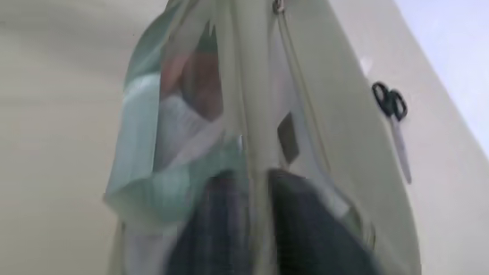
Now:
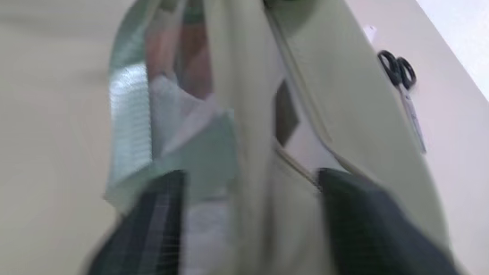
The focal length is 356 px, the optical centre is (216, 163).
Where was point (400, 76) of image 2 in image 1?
[393, 108]
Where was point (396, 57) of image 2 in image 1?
[390, 89]
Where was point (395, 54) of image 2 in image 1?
[389, 86]
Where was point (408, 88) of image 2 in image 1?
[399, 120]
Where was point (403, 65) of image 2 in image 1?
[396, 97]
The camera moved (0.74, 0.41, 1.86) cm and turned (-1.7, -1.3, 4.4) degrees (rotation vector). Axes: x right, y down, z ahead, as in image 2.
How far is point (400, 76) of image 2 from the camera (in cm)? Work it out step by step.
Match in image 1: (393, 108)
Lens distortion: small
Corrected for the turn = (393, 108) rotated by (1.7, 1.3, -4.4) degrees = (399, 82)
Disparity in y = 82 - 76 = 6 px, too small to triangulate
Depth by eye ~ 50.5 cm
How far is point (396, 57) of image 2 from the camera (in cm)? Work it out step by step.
Match in image 1: (390, 89)
Lens distortion: small
Corrected for the turn = (390, 89) rotated by (1.7, 1.3, -4.4) degrees = (395, 63)
Disparity in y = 63 - 57 = 6 px, too small to triangulate
Depth by eye ~ 52.8 cm
